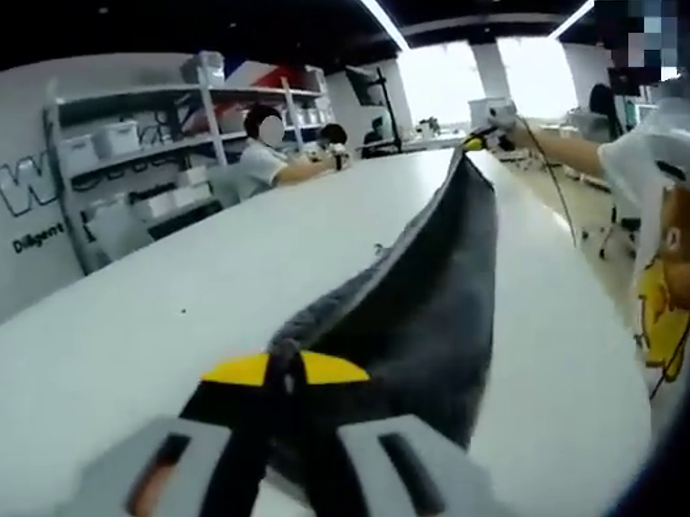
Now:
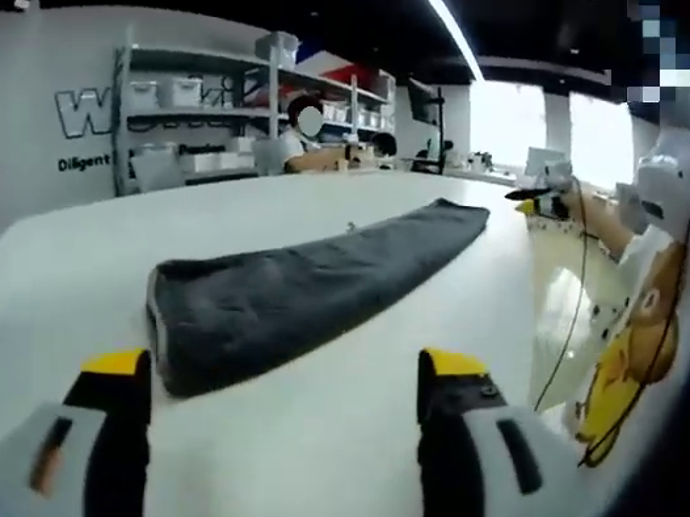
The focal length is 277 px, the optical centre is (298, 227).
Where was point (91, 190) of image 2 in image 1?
[56, 265]
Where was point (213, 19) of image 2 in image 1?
[132, 54]
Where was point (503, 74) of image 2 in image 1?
[427, 38]
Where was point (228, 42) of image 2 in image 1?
[152, 74]
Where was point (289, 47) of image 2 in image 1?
[215, 65]
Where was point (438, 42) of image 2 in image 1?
[360, 23]
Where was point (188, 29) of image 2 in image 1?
[109, 71]
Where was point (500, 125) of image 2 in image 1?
[438, 87]
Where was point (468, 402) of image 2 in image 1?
on the gripper
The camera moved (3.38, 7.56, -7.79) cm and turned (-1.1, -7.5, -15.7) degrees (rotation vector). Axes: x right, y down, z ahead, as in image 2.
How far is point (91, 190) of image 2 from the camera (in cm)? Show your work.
Match in image 1: (56, 265)
Lens distortion: too large to triangulate
Depth ≈ 197.3 cm
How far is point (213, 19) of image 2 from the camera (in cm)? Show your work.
Match in image 1: (132, 54)
Lens distortion: too large to triangulate
Depth ≈ 243.9 cm
